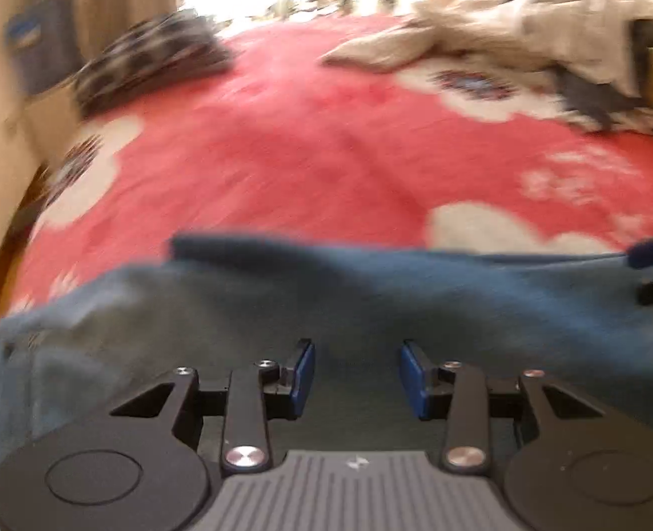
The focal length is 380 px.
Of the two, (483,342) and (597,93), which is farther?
(597,93)

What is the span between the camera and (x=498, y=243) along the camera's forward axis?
0.25 metres

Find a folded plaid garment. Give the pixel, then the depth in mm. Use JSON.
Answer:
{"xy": [153, 58], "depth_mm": 444}

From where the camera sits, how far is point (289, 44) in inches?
22.98

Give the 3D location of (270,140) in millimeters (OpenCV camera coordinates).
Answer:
(-56, -121, 351)

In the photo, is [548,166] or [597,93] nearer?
[548,166]

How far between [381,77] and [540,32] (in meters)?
0.28

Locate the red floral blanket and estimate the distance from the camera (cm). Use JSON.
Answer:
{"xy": [329, 143], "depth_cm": 34.5}

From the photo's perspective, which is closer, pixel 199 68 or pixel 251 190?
pixel 251 190

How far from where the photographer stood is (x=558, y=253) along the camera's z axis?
24.5cm

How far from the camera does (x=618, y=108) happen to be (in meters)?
0.40

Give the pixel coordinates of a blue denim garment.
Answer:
(404,299)

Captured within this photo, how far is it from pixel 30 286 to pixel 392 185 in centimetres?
32.9

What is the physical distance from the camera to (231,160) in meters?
0.33

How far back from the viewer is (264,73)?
49.0 centimetres

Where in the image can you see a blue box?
[43,43]

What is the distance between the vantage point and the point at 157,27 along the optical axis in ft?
1.60

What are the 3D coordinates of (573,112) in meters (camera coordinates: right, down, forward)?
(0.325, -0.206, 0.396)

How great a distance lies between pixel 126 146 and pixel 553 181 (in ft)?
1.48

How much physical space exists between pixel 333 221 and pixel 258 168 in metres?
0.10

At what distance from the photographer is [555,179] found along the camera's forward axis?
1.017 ft
